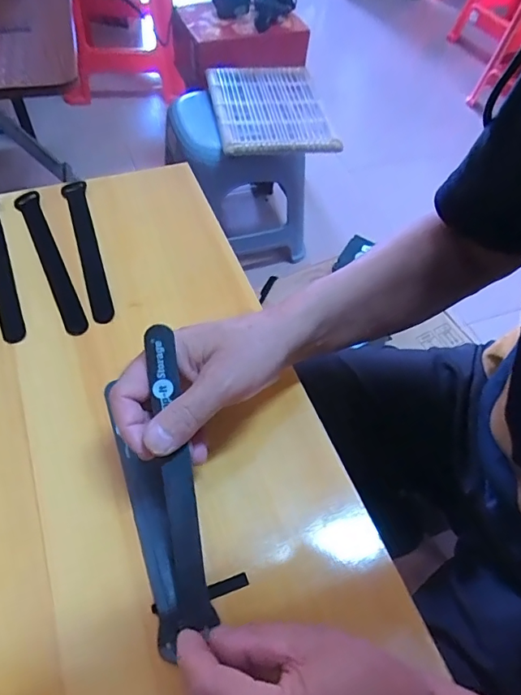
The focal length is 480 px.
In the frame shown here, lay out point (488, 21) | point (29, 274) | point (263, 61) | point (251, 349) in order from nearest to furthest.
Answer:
point (251, 349)
point (29, 274)
point (263, 61)
point (488, 21)

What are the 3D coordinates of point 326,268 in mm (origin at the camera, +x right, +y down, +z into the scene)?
(120, -144, 869)

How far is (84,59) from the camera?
1.30 meters

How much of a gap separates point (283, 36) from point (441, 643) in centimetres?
121.4

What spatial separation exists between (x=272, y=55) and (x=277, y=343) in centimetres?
103.2

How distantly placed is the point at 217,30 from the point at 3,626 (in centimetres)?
119.2

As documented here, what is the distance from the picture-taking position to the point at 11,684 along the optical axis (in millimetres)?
271

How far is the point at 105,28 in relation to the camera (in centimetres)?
178.0

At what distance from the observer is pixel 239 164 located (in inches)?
35.76

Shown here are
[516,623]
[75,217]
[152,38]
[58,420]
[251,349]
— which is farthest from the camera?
[152,38]

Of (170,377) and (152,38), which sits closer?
(170,377)

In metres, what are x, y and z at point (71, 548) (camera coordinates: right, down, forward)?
(-0.123, 0.131, 0.312)

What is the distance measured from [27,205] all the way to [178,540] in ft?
1.23

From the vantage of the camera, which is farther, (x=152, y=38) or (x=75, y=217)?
(x=152, y=38)

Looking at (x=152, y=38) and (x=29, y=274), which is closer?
(x=29, y=274)

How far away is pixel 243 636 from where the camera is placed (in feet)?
0.87

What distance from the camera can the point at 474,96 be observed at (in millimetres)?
1613

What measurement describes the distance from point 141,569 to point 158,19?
172.0 centimetres

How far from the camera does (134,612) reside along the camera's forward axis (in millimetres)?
300

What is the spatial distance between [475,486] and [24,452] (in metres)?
0.41

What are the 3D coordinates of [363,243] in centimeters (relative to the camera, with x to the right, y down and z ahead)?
(17.1, -17.2, 79.6)

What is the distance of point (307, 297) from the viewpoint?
35.3 centimetres

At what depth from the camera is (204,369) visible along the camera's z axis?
0.31 m
